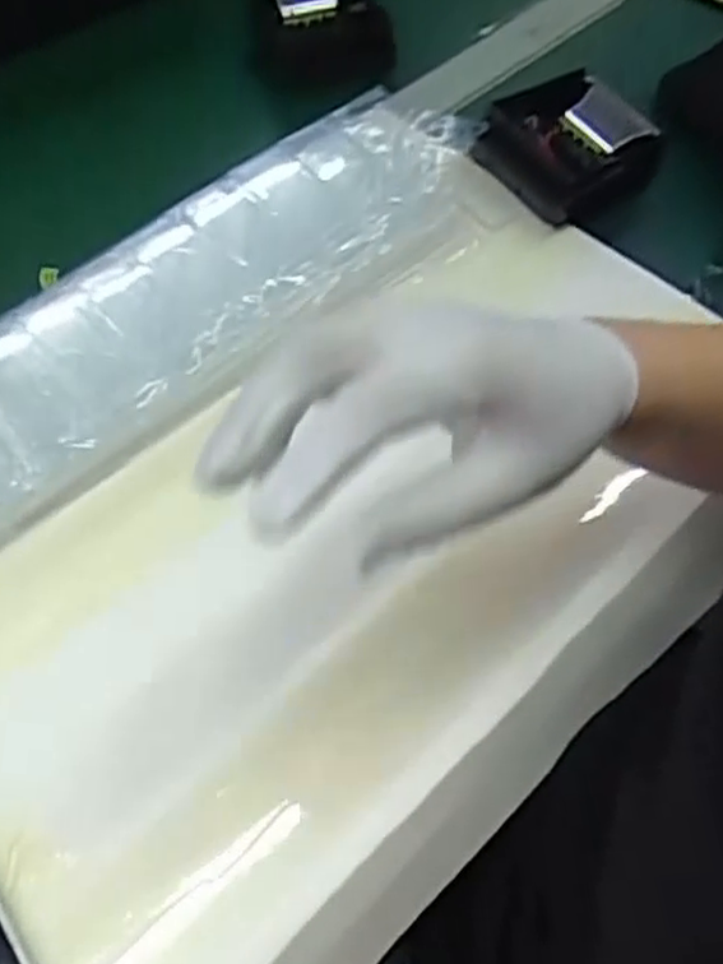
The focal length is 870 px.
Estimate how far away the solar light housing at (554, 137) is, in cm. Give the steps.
Opposite edges: (508, 96), (625, 198)
Real size ≈ 10.2 cm
Size in the image = √((625 − 508)² + (198 − 96)²) = 155 px
Depth = focal length × real size / size in the image = 870 × 10.2 / 155 = 57.3 cm
